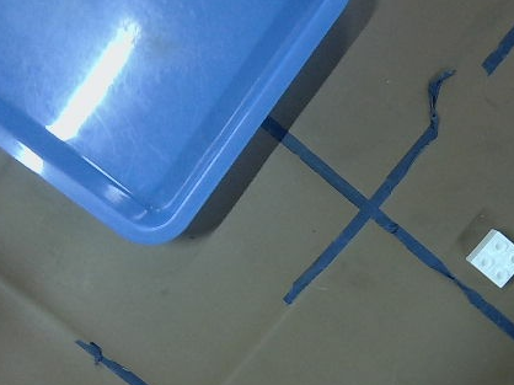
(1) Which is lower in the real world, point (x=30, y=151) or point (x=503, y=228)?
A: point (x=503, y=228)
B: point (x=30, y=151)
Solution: A: point (x=503, y=228)
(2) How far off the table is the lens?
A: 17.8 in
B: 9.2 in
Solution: A: 17.8 in
